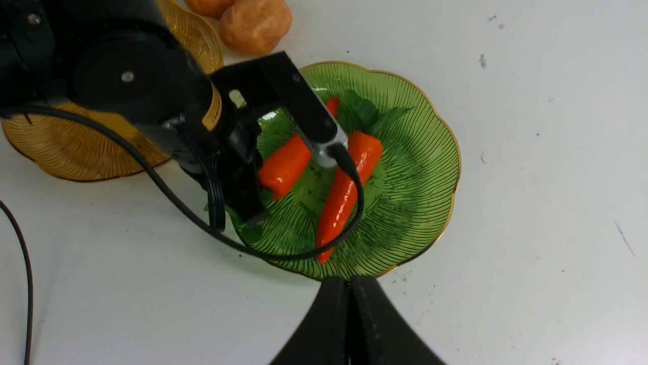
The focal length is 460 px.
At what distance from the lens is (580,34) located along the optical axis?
583 mm

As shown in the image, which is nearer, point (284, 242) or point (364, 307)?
point (364, 307)

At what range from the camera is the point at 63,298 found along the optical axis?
0.464m

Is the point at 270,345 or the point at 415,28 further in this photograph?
the point at 415,28

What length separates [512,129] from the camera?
1.743 ft

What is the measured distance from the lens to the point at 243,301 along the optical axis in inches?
18.08

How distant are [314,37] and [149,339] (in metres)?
0.398

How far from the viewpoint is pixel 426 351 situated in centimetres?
8.0

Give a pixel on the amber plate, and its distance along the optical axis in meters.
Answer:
(76, 152), 0.518 meters

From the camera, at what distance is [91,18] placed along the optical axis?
194mm

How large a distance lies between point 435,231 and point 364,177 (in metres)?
0.090

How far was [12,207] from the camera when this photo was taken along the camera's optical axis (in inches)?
19.83

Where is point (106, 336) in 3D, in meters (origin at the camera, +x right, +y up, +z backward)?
(-0.222, -0.142, -0.449)

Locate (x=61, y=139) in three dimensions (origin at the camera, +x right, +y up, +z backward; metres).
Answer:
(-0.309, 0.058, -0.524)

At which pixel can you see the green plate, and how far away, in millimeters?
[415,152], 505 millimeters

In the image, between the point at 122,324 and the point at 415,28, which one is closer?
the point at 122,324

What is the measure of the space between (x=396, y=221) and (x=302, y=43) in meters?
0.263

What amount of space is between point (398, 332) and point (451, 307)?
393 mm

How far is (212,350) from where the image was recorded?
442 millimetres
